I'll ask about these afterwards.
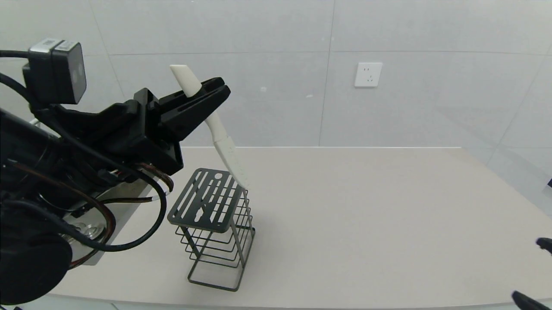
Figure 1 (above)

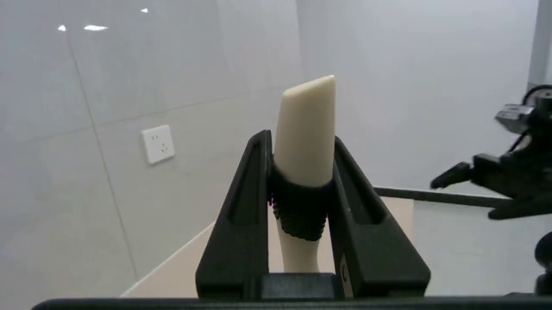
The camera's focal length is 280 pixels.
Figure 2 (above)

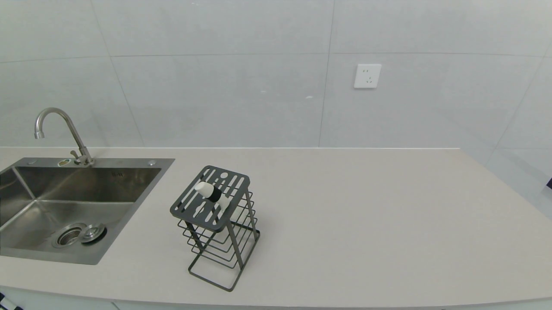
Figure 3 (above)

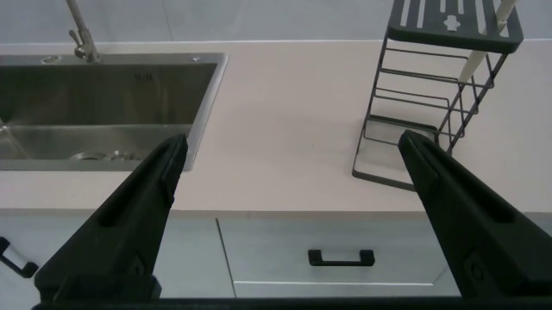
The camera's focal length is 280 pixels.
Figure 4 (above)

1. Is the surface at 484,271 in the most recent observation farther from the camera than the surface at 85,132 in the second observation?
nope
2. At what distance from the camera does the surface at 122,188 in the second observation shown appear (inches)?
approx. 25.2in
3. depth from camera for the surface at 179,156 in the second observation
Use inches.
approx. 30.9in
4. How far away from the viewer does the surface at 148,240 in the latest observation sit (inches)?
approx. 3.4in
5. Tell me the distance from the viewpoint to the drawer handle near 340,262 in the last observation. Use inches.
approx. 16.7in
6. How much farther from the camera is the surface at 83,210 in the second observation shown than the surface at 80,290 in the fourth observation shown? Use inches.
19.8in
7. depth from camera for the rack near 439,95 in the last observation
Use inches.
approx. 21.0in
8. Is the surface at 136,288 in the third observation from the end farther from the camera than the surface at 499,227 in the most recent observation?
yep
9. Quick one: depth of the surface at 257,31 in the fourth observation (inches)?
approx. 28.9in
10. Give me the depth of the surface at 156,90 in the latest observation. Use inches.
approx. 26.5in
